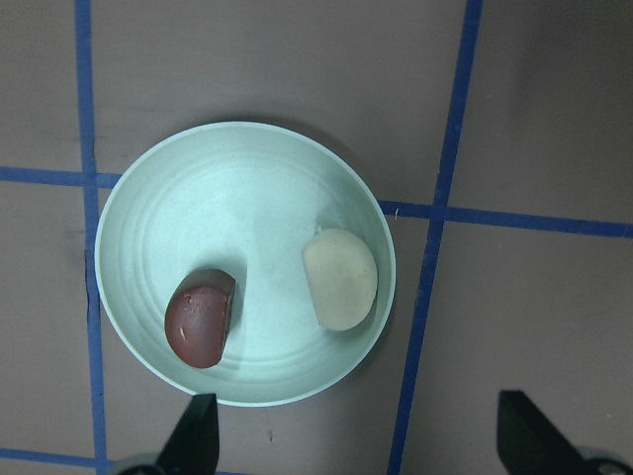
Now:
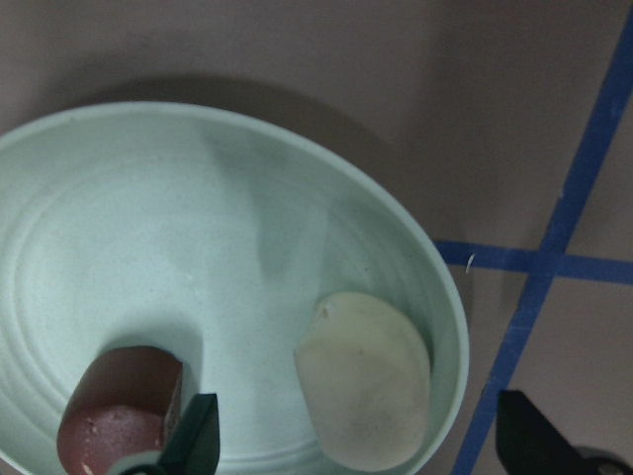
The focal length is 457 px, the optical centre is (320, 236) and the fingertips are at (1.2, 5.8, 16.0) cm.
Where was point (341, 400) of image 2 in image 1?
[326, 274]
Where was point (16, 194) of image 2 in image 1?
[157, 175]
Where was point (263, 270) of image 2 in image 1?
[284, 220]
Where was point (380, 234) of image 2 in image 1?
[345, 192]
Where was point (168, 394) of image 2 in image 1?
[229, 289]
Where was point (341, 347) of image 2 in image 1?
[325, 243]
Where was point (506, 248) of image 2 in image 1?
[415, 204]
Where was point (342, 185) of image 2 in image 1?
[324, 164]
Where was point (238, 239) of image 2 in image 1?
[270, 201]
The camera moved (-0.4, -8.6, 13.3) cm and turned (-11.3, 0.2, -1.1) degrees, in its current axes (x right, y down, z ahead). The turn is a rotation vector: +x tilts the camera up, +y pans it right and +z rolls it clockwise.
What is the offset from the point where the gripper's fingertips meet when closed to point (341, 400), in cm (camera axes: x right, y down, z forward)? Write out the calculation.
Same point in image 1: (326, 274)
Lens distortion: small
With the camera's turn undone = (326, 274) rotated by (11.3, -0.2, 1.1) degrees = (325, 184)
Parallax in y = 184 - 400 = -216 px
Pixels from centre = 184 - 236 = -52 px
Depth = (focal length × move down - pixels from centre × move ahead) / parallax = (457 × (-8.6) - (-52) × 13.3) / (-216) = (-3930.2 - (-691.6)) / (-216) = -3238.6 / (-216) = 15.0 cm
Right of the camera = (x - centre x) × depth / focal length = (341 - 320) × 15.0 / 457 = 0.7 cm
Down from the camera = (y - centre y) × depth / focal length = (400 - 236) × 15.0 / 457 = 5.4 cm
Offset = (right, down, depth) - fingertips = (0.7, 5.4, 15.0) - (1.2, 5.8, 16.0) = (-0.5, -0.4, -1.0) cm
Between the fingers? yes
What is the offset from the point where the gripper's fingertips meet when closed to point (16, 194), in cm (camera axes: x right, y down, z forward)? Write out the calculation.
Same point in image 1: (157, 175)
Lens distortion: small
With the camera's turn undone = (157, 175) rotated by (11.3, -0.2, 1.1) degrees = (149, 76)
Parallax in x = 149 - 16 = 133 px
Pixels from centre = 149 - 320 = -171 px
Depth = (focal length × move right - pixels from centre × move ahead) / parallax = (457 × (-0.4) - (-171) × 13.3) / 133 = (-182.8 - (-2274.3)) / 133 = 2091.5 / 133 = 15.7 cm
Right of the camera = (x - centre x) × depth / focal length = (16 - 320) × 15.7 / 457 = -10.4 cm
Down from the camera = (y - centre y) × depth / focal length = (194 - 236) × 15.7 / 457 = -1.4 cm
Offset = (right, down, depth) - fingertips = (-10.4, -1.4, 15.7) - (1.2, 5.8, 16.0) = (-11.6, -7.2, -0.3) cm
Between the fingers? no
